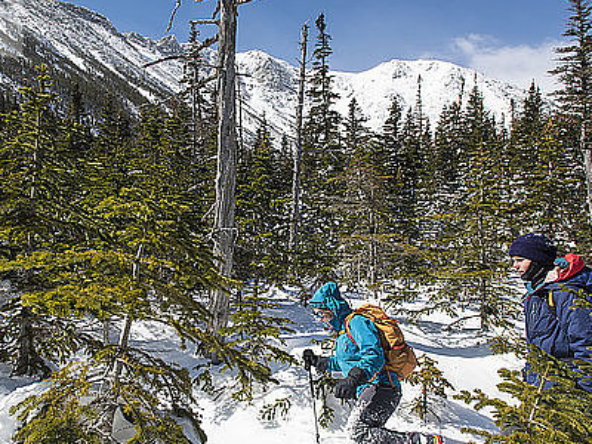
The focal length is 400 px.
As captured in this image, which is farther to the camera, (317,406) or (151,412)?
(317,406)

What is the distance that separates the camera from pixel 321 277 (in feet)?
54.1

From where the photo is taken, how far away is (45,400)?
2.42m

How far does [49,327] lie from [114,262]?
240 centimetres

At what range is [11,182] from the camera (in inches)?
231

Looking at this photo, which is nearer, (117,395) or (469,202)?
(117,395)

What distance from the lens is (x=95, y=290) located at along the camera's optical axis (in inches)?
101

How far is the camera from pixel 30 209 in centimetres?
428

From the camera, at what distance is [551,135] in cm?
2406

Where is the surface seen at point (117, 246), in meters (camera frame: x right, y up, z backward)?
(-1.57, -0.21, -3.34)

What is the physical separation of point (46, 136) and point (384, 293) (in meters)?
20.3

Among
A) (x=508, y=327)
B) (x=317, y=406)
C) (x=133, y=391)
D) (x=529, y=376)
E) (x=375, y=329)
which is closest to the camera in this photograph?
(x=133, y=391)

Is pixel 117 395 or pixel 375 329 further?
pixel 375 329

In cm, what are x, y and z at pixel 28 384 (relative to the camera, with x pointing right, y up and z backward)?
(-287, -174, -387)

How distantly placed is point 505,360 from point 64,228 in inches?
489

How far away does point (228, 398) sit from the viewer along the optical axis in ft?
23.6

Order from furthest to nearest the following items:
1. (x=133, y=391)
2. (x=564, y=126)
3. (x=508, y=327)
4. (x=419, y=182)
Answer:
(x=419, y=182)
(x=564, y=126)
(x=508, y=327)
(x=133, y=391)

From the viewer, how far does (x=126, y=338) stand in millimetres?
2833

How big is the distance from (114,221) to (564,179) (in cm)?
2434

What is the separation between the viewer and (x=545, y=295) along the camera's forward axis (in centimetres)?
410

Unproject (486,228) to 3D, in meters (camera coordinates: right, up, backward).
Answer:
(6.65, -0.29, -15.33)

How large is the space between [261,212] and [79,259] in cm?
1450

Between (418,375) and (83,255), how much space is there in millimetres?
5573
